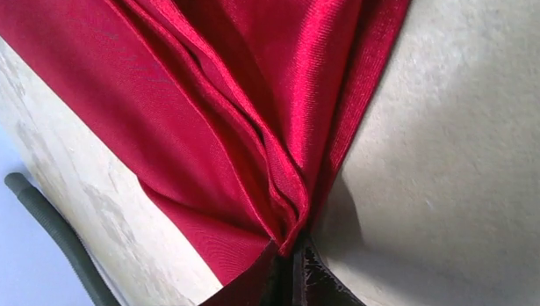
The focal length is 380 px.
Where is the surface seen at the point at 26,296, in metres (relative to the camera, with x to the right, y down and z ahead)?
(-0.349, 0.208, 0.572)

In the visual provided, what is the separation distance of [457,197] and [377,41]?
0.044 meters

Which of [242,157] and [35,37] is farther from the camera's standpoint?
[35,37]

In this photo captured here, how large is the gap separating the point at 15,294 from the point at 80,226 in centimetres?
19.9

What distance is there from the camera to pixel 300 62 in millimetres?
101

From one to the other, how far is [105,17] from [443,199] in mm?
151

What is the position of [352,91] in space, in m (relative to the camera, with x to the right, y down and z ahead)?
(0.022, -0.016, 0.099)

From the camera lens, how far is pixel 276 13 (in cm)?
10.4

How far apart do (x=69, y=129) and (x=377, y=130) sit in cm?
27.2

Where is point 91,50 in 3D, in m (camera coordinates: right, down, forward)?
(-0.082, -0.047, 0.189)

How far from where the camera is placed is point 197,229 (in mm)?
183

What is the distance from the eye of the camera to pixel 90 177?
1.091 ft

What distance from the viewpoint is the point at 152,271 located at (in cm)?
34.2

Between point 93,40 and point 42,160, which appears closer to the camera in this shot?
point 93,40

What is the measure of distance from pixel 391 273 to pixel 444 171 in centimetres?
4.9

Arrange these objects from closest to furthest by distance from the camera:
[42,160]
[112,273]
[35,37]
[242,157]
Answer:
[242,157], [35,37], [42,160], [112,273]

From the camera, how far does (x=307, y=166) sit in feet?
0.384

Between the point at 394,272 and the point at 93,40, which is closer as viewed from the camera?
the point at 394,272

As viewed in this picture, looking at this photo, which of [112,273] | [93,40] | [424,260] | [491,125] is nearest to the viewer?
[491,125]

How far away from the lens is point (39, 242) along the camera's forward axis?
0.577 metres

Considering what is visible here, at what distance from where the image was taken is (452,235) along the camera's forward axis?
0.321 feet

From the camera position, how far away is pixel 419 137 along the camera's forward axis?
3.66 inches

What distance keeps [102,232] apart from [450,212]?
0.387 m
